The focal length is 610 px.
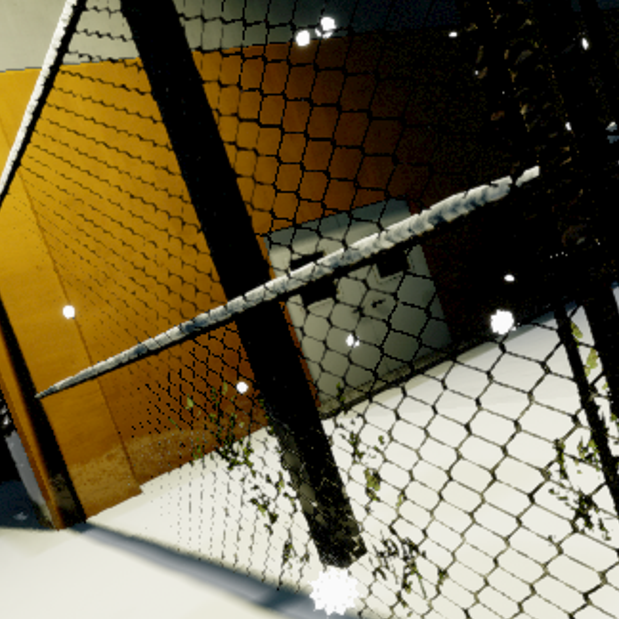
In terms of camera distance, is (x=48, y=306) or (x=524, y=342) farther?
(x=524, y=342)

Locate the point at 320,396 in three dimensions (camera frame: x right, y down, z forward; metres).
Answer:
(0.10, 1.27, 8.71)

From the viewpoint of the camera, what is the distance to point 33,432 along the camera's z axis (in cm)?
570

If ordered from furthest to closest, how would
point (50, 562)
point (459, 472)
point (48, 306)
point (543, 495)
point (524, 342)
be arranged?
point (524, 342), point (48, 306), point (50, 562), point (459, 472), point (543, 495)

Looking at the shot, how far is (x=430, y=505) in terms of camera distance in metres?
3.44

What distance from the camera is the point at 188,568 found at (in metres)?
3.53

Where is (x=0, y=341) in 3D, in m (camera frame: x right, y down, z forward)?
(-3.09, 0.31, 5.72)

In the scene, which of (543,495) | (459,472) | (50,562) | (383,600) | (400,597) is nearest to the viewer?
(400,597)

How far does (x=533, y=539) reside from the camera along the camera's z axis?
8.89 ft

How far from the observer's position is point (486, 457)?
3.98m

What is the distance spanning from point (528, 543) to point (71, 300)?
5.57 meters

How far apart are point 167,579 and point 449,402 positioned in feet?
13.1

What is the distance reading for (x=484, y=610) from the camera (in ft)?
7.40

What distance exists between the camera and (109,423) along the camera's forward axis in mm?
6192

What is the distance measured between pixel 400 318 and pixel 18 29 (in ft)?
21.2

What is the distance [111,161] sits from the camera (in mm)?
7428

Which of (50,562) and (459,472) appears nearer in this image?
(459,472)

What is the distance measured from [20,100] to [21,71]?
14.0 inches

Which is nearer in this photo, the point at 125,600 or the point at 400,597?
the point at 400,597

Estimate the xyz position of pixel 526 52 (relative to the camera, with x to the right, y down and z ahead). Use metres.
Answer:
(0.43, -0.52, 1.45)

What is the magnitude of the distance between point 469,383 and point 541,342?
1592 millimetres

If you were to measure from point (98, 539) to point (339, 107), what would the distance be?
4394 mm

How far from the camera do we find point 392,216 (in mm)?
10270
